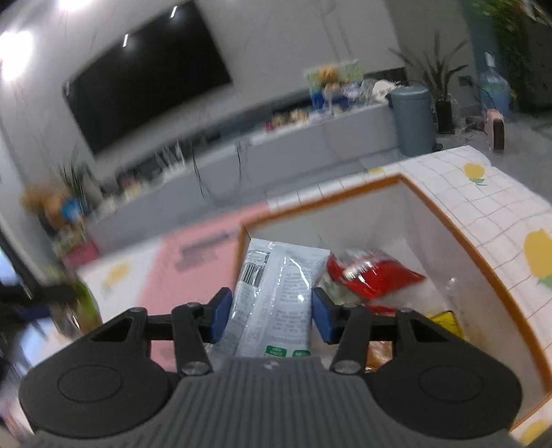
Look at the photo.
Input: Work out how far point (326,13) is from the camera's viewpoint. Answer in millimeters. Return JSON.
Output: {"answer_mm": 1158}
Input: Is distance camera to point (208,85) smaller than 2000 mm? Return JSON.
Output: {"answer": true}
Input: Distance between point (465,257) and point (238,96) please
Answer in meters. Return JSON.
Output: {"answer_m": 1.621}
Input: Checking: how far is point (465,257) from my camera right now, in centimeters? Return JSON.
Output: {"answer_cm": 18.1}
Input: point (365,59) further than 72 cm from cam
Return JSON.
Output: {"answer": true}
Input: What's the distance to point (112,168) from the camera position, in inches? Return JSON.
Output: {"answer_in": 67.3}
